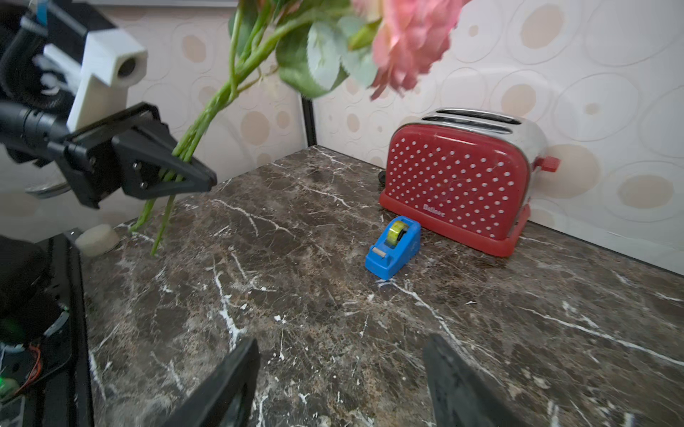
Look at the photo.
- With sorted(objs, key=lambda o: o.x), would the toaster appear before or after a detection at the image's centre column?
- after
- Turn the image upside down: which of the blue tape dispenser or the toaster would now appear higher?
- the blue tape dispenser
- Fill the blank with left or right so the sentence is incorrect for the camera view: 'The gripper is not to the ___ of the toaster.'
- left
